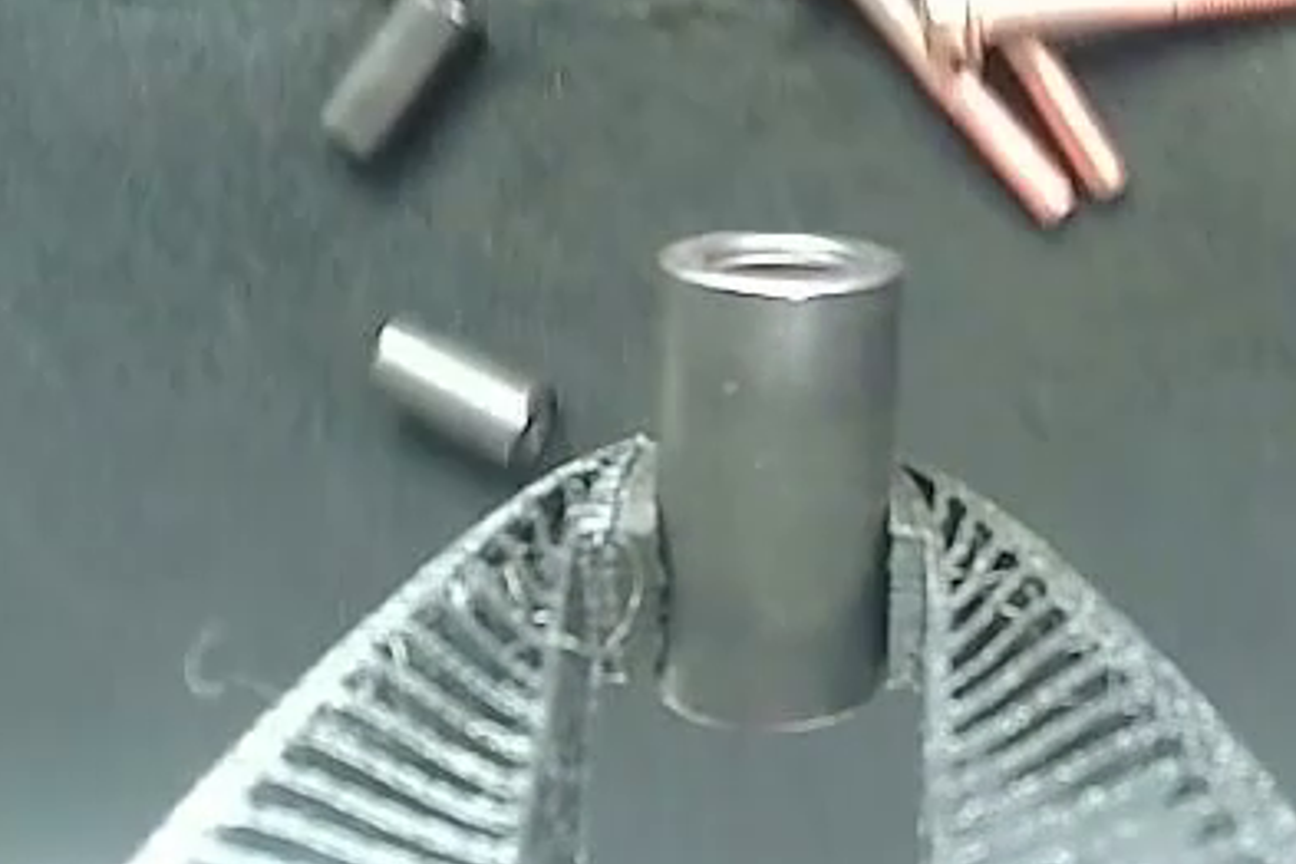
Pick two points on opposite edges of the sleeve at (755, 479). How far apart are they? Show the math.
Actual size ≈ 1.9 cm
Edges: (657, 477), (891, 482)
Apparent size = √((891 − 657)² + (482 − 477)²) = 234 px
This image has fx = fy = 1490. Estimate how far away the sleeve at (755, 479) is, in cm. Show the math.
Distance from the camera = focal length × actual size / apparent size = 1490 × 1.9 / 234 = 12.1 cm
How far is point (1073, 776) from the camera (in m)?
0.092
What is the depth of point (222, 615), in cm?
33.2
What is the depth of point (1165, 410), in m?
0.287
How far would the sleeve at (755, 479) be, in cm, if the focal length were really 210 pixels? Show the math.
Distance from the camera = focal length × actual size / apparent size = 210 × 1.9 / 234 = 1.7 cm
